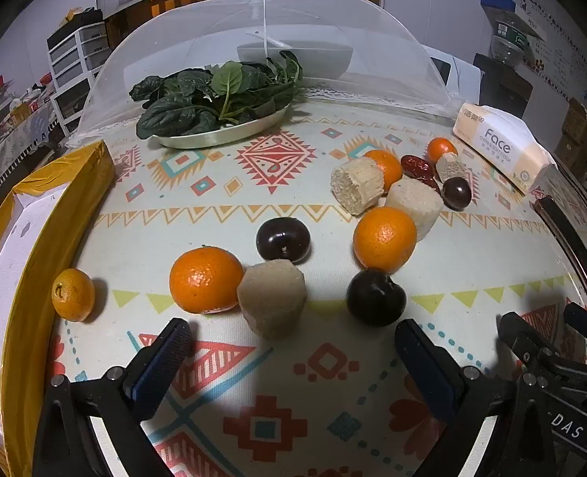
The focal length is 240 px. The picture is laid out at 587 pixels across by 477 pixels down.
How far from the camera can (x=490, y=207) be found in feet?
0.569

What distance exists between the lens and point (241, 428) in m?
0.081

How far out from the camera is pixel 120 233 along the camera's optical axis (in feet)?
0.497

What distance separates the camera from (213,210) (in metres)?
0.163

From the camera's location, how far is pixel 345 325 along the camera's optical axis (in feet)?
0.371

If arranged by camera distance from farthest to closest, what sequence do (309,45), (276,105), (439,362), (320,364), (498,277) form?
(309,45)
(276,105)
(498,277)
(320,364)
(439,362)

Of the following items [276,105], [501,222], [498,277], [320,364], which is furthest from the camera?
[276,105]

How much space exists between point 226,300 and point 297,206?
88 millimetres

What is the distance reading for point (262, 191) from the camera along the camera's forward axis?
0.175 metres

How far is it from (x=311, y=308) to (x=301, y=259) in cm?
2.7

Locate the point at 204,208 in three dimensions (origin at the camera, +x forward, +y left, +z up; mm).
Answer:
(165, 64, 22)

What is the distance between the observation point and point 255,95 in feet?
0.653

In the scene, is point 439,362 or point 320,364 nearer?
point 439,362

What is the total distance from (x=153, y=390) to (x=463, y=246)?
0.199 m

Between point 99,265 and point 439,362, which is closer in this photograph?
point 439,362

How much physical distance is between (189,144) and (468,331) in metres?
0.270

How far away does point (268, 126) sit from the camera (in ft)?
0.756

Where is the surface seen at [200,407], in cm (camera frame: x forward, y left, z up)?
(8.5, 4.3, -7.8)

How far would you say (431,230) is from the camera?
153 mm

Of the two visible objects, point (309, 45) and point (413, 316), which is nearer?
point (413, 316)

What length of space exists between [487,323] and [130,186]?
0.997 feet

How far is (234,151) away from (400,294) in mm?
186

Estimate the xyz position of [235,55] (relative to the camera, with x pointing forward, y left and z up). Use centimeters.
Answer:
(35.6, 11.0, 35.3)
